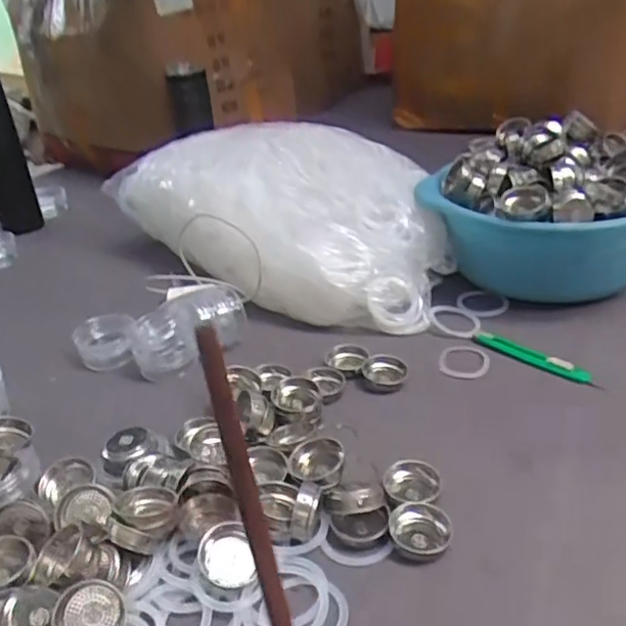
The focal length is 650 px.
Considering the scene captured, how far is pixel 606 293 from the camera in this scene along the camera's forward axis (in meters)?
0.722

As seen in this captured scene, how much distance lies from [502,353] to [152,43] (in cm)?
80.2

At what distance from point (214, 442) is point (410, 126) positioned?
1.072 meters

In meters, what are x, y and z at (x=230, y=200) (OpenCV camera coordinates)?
(-0.100, -0.136, 0.788)

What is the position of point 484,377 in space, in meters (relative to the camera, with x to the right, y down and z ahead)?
(0.169, 0.064, 0.641)

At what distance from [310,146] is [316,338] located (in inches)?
10.18

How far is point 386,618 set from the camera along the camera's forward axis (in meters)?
0.424

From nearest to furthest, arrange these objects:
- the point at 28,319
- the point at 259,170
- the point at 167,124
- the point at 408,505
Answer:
the point at 408,505, the point at 259,170, the point at 28,319, the point at 167,124

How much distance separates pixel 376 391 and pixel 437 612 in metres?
0.240

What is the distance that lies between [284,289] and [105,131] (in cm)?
71.4

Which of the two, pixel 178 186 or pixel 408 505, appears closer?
pixel 408 505

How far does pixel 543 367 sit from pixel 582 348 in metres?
0.099

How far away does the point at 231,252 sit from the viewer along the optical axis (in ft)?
2.546

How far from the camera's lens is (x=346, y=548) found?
47.2 cm

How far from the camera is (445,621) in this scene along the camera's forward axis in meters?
0.419

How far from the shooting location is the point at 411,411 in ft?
2.018

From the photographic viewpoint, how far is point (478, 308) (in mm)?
756

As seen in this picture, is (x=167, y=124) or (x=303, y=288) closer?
(x=303, y=288)

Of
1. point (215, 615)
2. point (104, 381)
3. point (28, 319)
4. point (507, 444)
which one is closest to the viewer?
point (215, 615)

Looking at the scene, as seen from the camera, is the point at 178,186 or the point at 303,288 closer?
the point at 303,288

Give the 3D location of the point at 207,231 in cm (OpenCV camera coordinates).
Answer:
(-12.7, -9.8, 78.1)

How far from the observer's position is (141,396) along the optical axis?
69.9cm

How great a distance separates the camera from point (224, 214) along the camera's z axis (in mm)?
775
